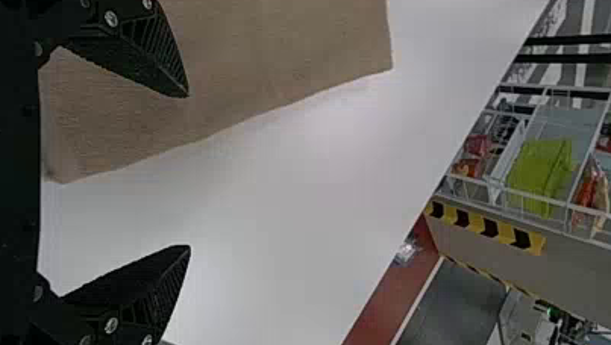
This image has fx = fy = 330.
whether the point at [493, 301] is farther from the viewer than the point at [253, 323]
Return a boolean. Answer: True
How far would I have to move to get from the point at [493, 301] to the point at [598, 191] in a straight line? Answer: 4.20 metres.
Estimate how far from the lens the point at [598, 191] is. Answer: 1.33 metres.
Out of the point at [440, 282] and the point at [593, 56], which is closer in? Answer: The point at [593, 56].
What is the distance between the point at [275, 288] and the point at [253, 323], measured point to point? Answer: 0.05 metres.
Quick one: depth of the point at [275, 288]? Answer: 0.44 metres.
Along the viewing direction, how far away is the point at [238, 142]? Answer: 0.35 metres.
